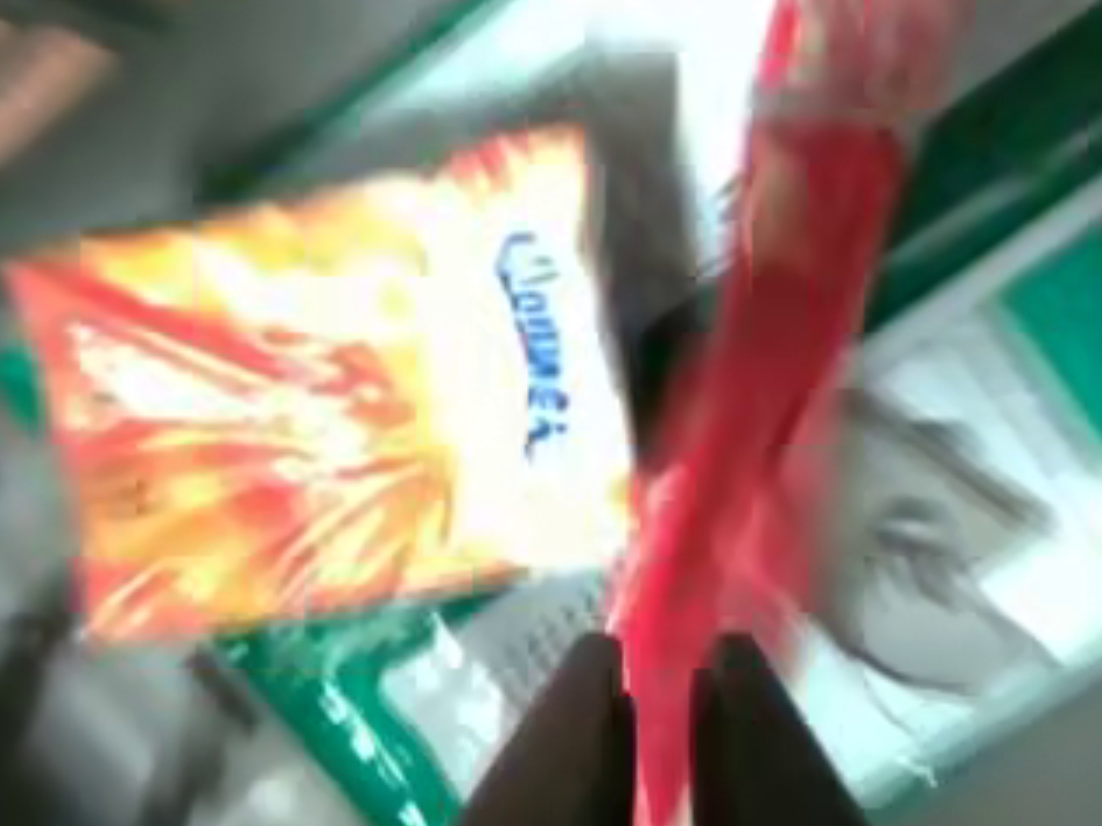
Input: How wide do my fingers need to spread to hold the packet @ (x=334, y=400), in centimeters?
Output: 6.8 cm
